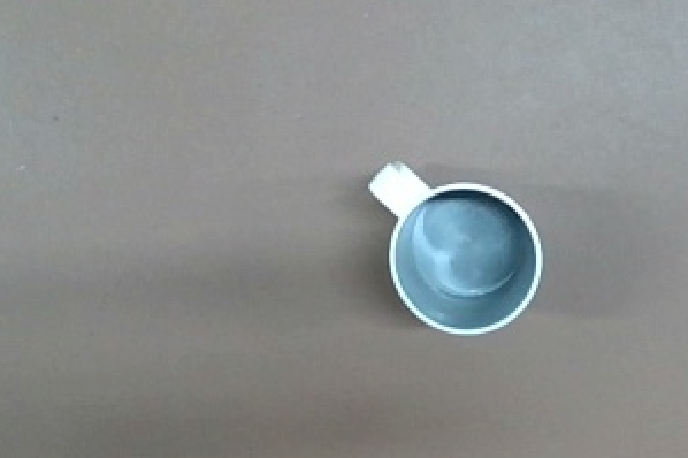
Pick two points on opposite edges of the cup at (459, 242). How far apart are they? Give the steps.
True span: about 8.9 cm
Opposite edges: (390, 259), (533, 225)
Span in the image = sqrt((533 - 390)^2 + (259 - 225)^2) = 147 px
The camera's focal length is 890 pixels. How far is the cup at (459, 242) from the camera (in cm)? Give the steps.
Distance from the camera = focal length * true span / span in the image = 890 * 8.9 / 147 = 53.9 cm
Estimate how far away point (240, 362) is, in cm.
59.2
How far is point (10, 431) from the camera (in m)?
0.61
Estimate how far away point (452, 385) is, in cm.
59.1
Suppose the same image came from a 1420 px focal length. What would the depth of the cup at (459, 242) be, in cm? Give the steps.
Distance from the camera = focal length * true span / span in the image = 1420 * 8.9 / 147 = 86.0 cm
